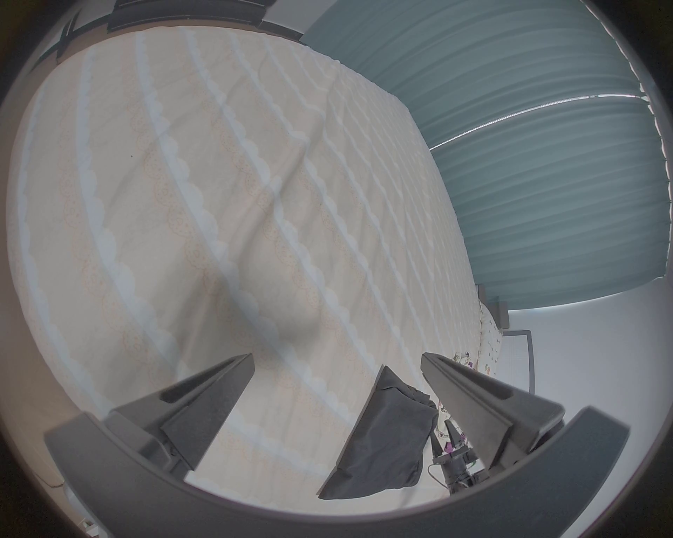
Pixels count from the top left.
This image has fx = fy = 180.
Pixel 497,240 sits 1.170 metres from the camera.
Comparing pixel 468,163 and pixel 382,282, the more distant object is pixel 468,163.
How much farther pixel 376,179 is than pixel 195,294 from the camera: 0.209 metres.
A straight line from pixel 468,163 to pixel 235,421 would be 1.655 metres long.
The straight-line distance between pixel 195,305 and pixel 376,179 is 0.341 metres.
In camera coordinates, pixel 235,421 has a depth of 0.109 metres.
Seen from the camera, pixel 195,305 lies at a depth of 0.111 metres.
